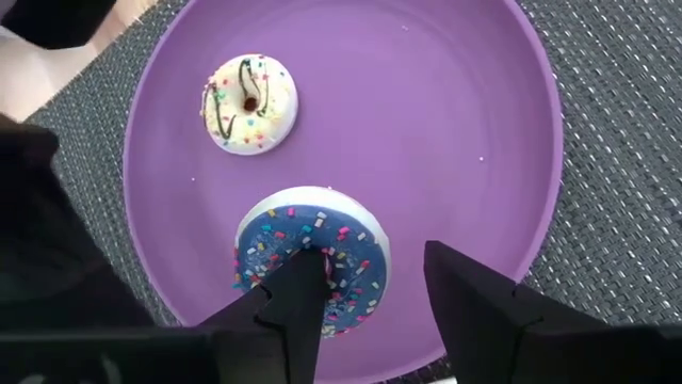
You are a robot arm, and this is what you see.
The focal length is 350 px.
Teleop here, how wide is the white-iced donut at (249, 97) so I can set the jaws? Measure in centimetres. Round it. It's about 5 centimetres across.
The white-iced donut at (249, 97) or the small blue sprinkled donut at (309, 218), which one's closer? The small blue sprinkled donut, I think.
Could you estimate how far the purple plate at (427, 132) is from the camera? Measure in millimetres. About 150 millimetres from the camera.
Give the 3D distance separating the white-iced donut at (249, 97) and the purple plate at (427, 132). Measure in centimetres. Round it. About 8 centimetres.
